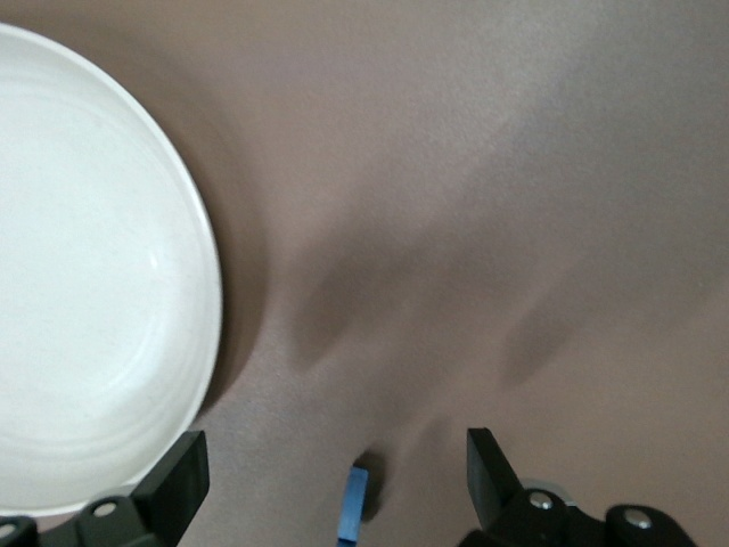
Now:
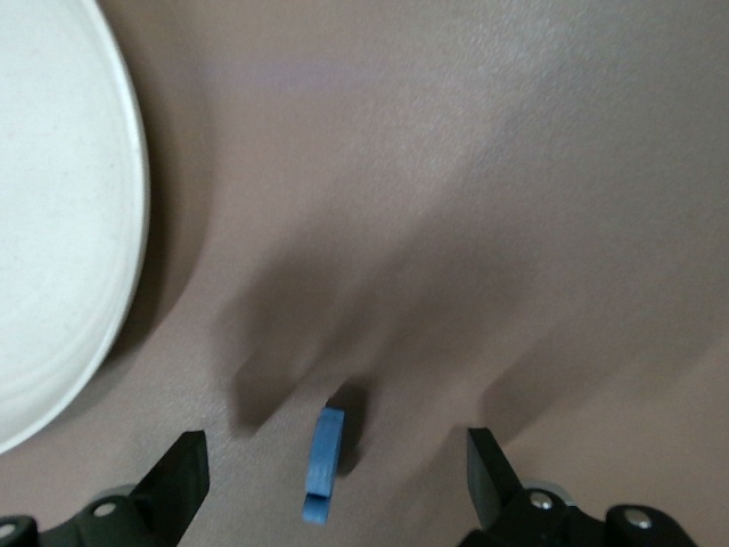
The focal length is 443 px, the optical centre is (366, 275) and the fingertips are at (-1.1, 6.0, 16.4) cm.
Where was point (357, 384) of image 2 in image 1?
[378, 449]
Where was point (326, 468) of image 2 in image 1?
[354, 520]
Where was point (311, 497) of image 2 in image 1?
[342, 541]
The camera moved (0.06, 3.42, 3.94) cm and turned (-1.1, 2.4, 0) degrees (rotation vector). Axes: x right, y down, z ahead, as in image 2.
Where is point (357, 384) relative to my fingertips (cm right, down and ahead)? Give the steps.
Match in image 1: (378, 449)
Lens distortion: small
Corrected for the turn = (378, 449) rotated by (1.1, -2.4, 0) degrees = (359, 439)
Disparity in y = 439 - 384 = 55 px
Pixels from centre = 439 - 275 = 164 px
Depth = (focal length × move down - pixels from centre × move ahead) / disparity = (443 × 3.42 - 164 × 3.94) / 55 = (1515.06 - 646.16) / 55 = 868.9 / 55 = 15.8 cm
Right of the camera = (x - centre x) × depth / focal length = (357 - 366) × 15.8 / 443 = -0.3 cm
Down from the camera = (y - centre y) × depth / focal length = (384 - 275) × 15.8 / 443 = 3.9 cm
Offset = (right, down, depth) - fingertips = (-0.3, 3.9, 15.8) - (-1.1, 6.0, 16.4) = (0.8, -2.1, -0.6) cm
Between the fingers? no
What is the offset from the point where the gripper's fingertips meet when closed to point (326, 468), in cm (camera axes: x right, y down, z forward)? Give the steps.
Match in image 1: (354, 520)
Lens distortion: small
Corrected for the turn = (354, 520) rotated by (1.1, -2.4, 0) degrees = (336, 509)
Disparity in y = 509 - 468 = 41 px
Pixels from centre = 509 - 275 = 234 px
Depth = (focal length × move down - pixels from centre × move ahead) / disparity = (443 × 3.42 - 234 × 3.94) / 41 = (1515.06 - 921.96) / 41 = 593.1 / 41 = 14.5 cm
Right of the camera = (x - centre x) × depth / focal length = (326 - 366) × 14.5 / 443 = -1.3 cm
Down from the camera = (y - centre y) × depth / focal length = (468 - 275) × 14.5 / 443 = 6.3 cm
Offset = (right, down, depth) - fingertips = (-1.3, 6.3, 14.5) - (-1.1, 6.0, 16.4) = (-0.2, 0.3, -1.9) cm
Between the fingers? yes
